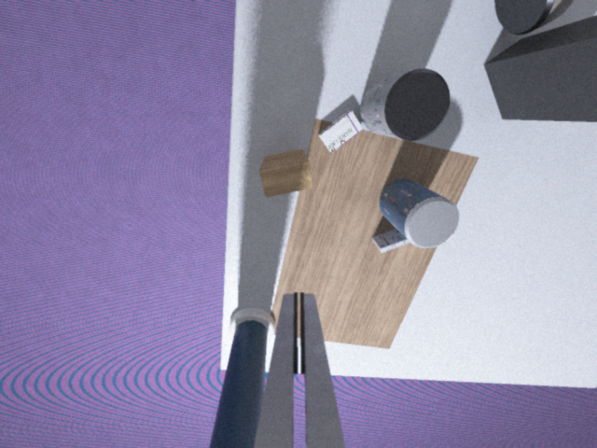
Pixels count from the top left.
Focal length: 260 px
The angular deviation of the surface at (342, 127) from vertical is 90°.
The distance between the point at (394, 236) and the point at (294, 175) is 23.4 cm.
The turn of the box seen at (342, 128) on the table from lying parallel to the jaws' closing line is 37°.
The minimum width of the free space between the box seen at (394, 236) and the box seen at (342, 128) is 17.2 cm.
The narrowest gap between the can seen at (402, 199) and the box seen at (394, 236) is 1.3 cm.
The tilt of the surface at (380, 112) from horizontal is 90°.
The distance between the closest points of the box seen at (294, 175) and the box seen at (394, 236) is 17.3 cm.
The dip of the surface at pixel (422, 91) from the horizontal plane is 0°.
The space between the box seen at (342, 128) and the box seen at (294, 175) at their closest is 3.1 cm.
